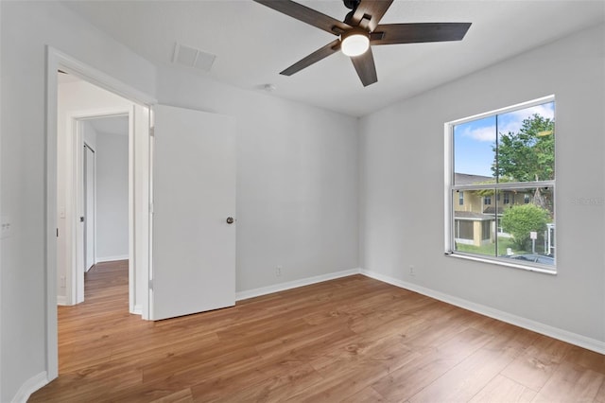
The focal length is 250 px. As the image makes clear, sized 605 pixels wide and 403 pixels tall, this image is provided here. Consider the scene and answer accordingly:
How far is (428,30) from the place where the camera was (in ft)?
5.19

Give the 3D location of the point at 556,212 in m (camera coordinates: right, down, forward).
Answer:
(2.27, 0.10, 2.24)

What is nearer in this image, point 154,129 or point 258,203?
point 154,129

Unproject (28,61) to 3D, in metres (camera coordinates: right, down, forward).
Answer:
(-1.75, -0.90, 1.60)

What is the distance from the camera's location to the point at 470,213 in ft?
9.82

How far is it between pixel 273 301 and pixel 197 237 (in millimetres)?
1202

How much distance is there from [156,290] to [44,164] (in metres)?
1.45

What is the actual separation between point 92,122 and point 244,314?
4.36m

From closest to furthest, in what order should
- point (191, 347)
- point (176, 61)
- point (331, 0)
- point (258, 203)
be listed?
point (331, 0) < point (191, 347) < point (176, 61) < point (258, 203)

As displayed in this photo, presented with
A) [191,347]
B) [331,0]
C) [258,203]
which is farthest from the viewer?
[258,203]

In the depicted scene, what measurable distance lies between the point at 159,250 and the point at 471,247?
3.49 m

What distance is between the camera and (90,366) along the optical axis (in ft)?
6.06

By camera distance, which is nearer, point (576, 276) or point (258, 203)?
point (576, 276)

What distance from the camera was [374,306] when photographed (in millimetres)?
2904

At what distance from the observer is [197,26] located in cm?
205

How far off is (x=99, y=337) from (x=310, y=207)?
8.91ft

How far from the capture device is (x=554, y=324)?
224 cm

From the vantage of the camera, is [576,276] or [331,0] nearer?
[331,0]

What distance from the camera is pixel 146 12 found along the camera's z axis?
1905 millimetres

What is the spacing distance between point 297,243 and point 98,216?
14.5ft

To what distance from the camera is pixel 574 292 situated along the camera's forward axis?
2.13 meters

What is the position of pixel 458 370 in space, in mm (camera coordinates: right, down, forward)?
(1133, 1222, 1812)

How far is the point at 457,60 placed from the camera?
252 centimetres
